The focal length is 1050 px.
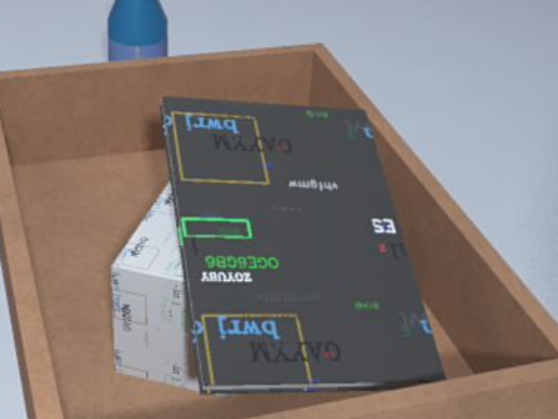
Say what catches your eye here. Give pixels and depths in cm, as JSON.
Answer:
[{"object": "book", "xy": [292, 252], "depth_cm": 55.0}]

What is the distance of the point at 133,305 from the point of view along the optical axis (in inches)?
22.01

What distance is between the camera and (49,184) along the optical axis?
74.8 cm

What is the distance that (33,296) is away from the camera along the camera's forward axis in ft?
1.729

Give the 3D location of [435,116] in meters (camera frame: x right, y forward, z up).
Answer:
(0.131, 0.873, 0.078)

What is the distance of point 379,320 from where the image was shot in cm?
53.9

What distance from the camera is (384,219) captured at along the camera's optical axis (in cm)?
58.3

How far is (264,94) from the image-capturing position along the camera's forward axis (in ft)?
2.621

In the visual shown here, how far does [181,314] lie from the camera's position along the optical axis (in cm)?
55.3

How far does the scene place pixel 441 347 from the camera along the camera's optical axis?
624 mm

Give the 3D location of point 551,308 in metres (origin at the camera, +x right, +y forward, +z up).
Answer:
(0.172, 0.665, -0.062)
